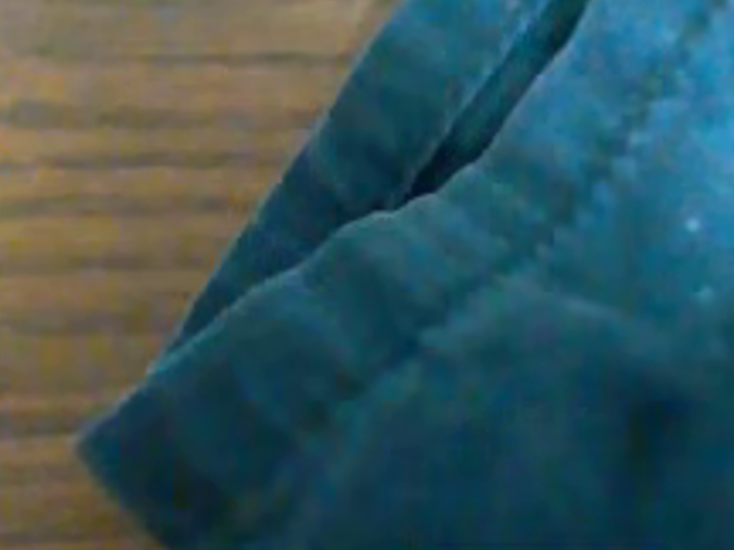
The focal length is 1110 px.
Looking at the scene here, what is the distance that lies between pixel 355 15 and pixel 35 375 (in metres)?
0.05

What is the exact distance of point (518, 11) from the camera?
0.12 metres

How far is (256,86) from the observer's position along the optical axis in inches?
4.70

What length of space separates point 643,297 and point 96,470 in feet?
0.18

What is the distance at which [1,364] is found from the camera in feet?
0.36

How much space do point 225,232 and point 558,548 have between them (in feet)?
0.15

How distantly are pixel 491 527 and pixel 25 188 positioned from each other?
0.06 metres

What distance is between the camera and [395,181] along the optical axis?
112 millimetres

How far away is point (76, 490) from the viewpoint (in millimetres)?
108

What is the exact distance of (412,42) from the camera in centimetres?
11.8

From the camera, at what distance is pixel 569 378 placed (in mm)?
107

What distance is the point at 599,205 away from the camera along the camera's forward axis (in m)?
0.11

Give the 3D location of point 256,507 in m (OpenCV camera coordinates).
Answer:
(-0.010, 0.022, 0.103)

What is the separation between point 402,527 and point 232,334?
0.02m

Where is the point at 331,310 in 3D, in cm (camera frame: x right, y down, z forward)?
(-0.3, 0.4, 10.7)

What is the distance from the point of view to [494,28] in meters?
0.12

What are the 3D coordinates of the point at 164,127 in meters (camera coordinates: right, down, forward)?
(-0.021, -0.015, 0.117)

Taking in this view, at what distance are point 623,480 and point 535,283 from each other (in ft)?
0.07
